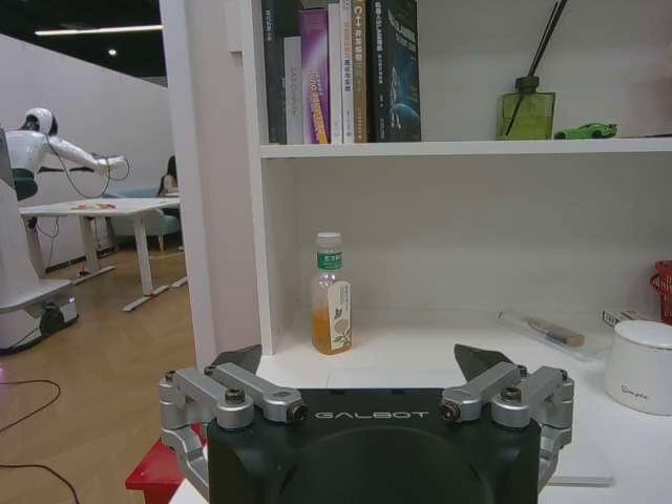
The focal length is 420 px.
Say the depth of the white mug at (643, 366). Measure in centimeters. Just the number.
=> 52.0
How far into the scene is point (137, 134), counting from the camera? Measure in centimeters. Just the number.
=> 521.1
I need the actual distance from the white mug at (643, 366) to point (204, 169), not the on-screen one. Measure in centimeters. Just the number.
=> 83.7
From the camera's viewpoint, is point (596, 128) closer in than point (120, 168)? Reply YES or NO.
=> YES
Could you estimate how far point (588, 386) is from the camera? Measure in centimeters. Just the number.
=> 59.0
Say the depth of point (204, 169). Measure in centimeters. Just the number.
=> 89.1
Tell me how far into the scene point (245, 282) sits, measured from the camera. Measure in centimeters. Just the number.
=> 94.3
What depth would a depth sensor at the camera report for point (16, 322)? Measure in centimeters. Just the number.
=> 241.3
